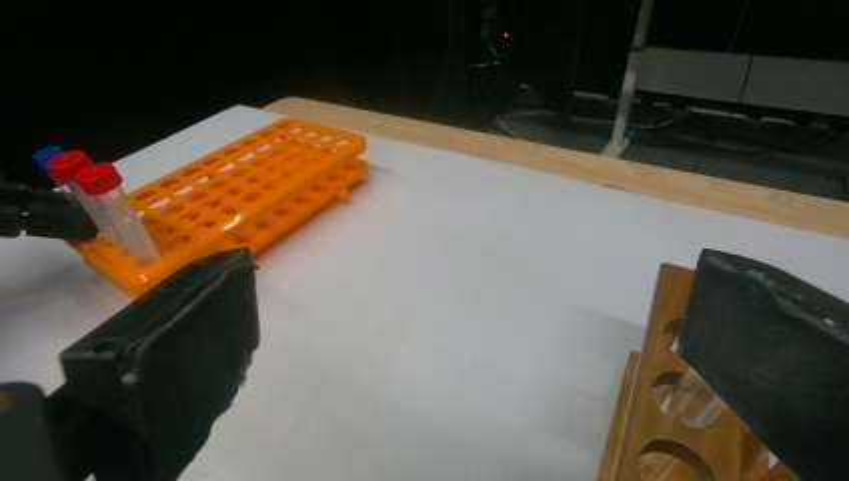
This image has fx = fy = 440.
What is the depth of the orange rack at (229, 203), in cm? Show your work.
Physical size ≈ 24.2 cm
Edges: (98, 271), (363, 138)
Size in pixels = √((363 - 98)² + (271 - 138)²) = 297 px
Distance from the camera = focal length · physical size / size in pixels = 440 · 24.2 / 297 = 35.9 cm
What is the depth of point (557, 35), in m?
1.638
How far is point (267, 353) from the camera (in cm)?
29.2
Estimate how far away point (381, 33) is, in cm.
154.1
